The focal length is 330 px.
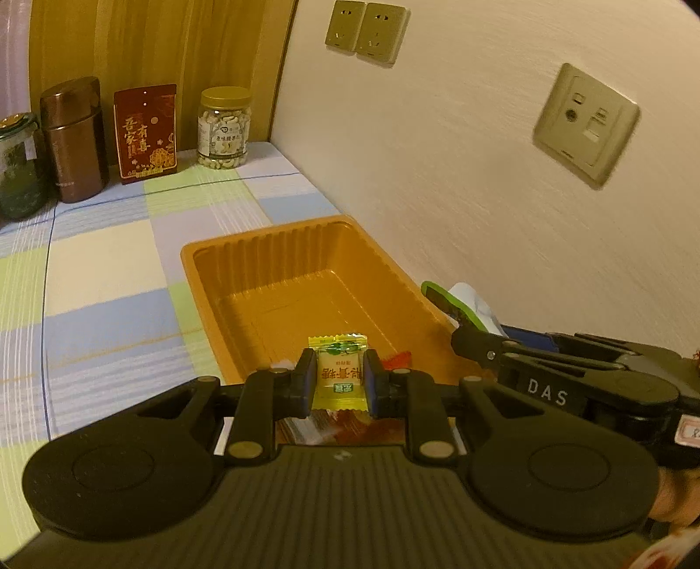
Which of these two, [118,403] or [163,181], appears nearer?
[118,403]

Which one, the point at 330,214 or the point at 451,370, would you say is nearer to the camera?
the point at 451,370

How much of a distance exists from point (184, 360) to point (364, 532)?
29.5 centimetres

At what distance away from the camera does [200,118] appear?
49.3cm

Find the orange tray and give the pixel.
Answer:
(205, 267)

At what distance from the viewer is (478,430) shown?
7.3 centimetres

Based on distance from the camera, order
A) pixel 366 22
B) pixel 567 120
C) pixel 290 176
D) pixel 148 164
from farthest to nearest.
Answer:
pixel 290 176
pixel 148 164
pixel 366 22
pixel 567 120

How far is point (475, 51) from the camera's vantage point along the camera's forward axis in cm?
26.6

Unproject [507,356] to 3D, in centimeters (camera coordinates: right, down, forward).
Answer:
(8.3, 3.9, 14.4)

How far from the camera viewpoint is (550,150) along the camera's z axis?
0.243 m

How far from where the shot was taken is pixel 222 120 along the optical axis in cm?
48.9

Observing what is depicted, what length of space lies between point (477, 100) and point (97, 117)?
1.764 feet

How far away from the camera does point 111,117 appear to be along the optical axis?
41.4cm

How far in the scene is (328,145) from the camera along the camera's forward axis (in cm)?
51.8

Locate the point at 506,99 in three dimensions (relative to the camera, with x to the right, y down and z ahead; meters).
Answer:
(0.165, -0.177, 0.261)

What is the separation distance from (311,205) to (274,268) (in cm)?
18.5

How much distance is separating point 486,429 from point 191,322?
1.041 ft

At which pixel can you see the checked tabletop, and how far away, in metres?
[109, 244], 0.365 metres

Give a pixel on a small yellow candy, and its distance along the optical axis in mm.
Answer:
[337, 372], 148 mm

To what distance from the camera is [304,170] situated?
59.7 centimetres
